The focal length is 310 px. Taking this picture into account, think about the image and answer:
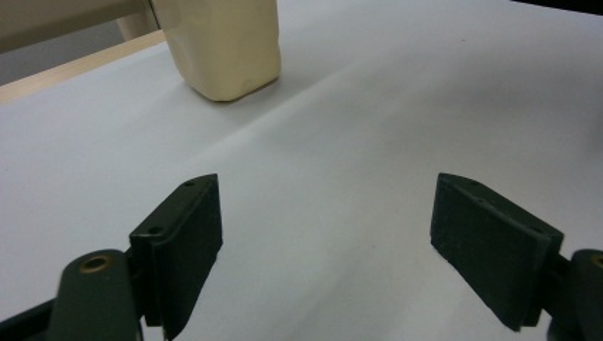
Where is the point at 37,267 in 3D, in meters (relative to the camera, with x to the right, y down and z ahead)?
(-0.156, 0.057, 0.181)

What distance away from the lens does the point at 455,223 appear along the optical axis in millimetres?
89

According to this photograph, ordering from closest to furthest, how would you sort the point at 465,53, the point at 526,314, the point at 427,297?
the point at 526,314
the point at 427,297
the point at 465,53

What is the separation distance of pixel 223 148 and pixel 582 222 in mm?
246

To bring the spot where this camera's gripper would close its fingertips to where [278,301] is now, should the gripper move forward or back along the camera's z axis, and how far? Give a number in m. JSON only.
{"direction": "forward", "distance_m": 0.048}

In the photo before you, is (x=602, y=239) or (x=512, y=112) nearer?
(x=602, y=239)

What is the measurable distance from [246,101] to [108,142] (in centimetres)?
12.2

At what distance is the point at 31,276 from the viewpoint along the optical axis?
177mm

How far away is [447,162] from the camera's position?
0.742ft

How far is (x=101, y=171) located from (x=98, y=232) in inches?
2.32

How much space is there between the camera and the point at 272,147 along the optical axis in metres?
0.245

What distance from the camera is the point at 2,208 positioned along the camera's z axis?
21.3 cm

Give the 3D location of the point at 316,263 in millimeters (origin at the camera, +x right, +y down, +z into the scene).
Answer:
(9, 53, 176)

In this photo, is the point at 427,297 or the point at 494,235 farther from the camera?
the point at 427,297

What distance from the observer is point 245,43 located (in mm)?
252

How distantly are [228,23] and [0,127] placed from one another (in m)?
0.232

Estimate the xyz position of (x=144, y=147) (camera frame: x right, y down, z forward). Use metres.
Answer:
(-0.128, -0.019, 0.251)

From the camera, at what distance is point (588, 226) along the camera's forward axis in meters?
0.185

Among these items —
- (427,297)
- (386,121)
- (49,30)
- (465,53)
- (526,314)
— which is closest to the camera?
(526,314)

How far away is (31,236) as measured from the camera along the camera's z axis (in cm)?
19.6

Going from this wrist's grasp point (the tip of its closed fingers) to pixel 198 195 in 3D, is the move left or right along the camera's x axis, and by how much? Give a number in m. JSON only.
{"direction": "left", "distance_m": 0.038}

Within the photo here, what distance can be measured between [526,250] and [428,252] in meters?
0.117

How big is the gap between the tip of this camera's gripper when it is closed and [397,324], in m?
0.087

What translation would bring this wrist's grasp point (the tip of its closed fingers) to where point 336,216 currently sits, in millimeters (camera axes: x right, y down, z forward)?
(13, 22, 84)

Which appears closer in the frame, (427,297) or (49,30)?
(427,297)

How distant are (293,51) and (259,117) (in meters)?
0.127

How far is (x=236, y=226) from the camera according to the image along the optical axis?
0.640ft
